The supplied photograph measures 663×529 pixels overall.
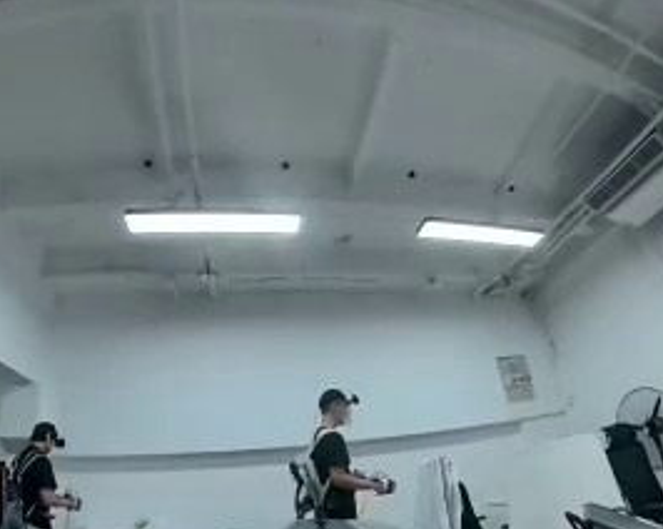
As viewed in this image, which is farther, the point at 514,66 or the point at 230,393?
the point at 230,393

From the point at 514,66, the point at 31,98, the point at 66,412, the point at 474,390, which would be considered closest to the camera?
the point at 31,98

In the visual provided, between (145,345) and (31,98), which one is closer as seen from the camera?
(31,98)

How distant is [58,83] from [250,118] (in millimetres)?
1371

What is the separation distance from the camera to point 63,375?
10.593 ft

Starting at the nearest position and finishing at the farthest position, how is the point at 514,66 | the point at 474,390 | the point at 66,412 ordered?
the point at 514,66 < the point at 66,412 < the point at 474,390

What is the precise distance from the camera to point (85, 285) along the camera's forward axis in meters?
3.602

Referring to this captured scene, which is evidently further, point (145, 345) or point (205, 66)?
point (145, 345)

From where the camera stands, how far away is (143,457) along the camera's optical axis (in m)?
3.064

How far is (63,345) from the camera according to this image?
3379 mm

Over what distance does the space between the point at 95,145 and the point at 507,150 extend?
344.3 cm

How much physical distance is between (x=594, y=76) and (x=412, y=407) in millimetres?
3467

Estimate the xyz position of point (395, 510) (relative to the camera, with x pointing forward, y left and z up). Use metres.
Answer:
(3.227, -0.652, -2.445)

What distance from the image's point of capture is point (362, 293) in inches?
172.69

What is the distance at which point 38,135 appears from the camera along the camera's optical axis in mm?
2431

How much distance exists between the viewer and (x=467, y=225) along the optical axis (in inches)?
120.02

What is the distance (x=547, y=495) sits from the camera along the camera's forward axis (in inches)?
12.73

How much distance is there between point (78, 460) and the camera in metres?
2.912

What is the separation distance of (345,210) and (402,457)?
8.378ft

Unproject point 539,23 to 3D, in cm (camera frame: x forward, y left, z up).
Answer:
(231.2, -142.9, 174.3)

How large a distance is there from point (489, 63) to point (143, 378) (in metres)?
4.080

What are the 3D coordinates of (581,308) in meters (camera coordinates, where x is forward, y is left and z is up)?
(4.172, -3.124, -0.447)

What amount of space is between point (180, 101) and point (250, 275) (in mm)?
1768
